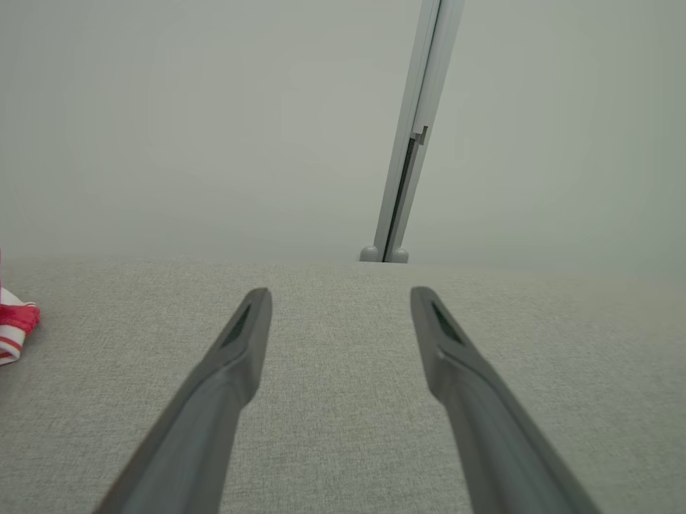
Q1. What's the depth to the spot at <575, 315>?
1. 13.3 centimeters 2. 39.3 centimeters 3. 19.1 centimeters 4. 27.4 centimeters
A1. 2

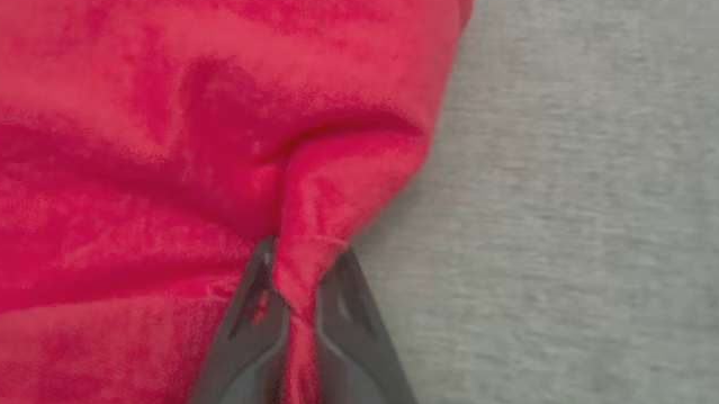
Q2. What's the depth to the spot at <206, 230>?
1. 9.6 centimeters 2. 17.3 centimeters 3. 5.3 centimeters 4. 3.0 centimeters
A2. 1

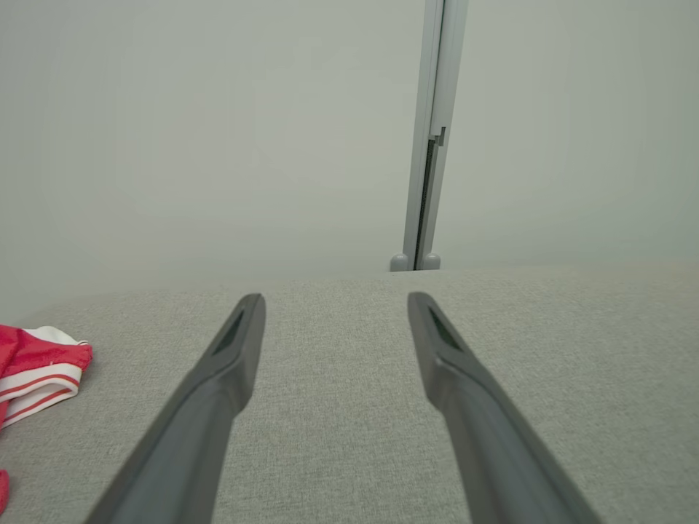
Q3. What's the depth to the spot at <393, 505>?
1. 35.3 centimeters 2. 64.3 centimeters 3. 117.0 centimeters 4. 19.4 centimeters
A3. 4

